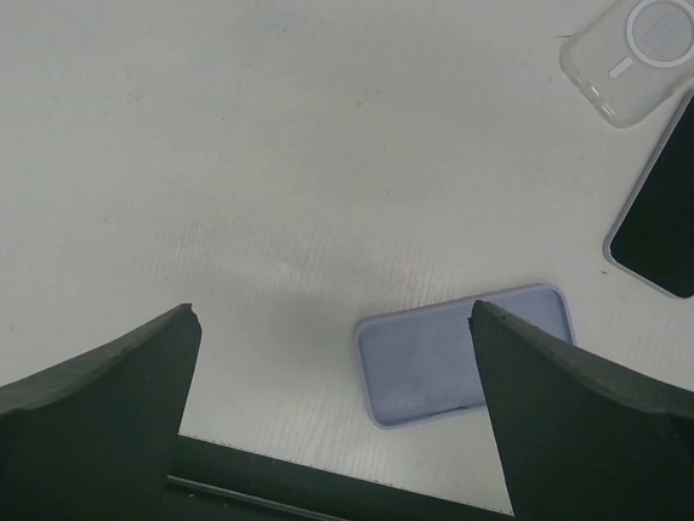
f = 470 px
**Question:** Could you estimate how far the spot at (277, 341) is from the camera? [centimeters] Digits only.
**Answer:** 33.2

**Question:** the depth at the spot at (356, 17)? [centimeters] Digits only.
**Answer:** 34.5

**Question:** How far away from the viewer does the spot at (323, 225) sit? [centimeters] Digits only.
**Answer:** 33.7

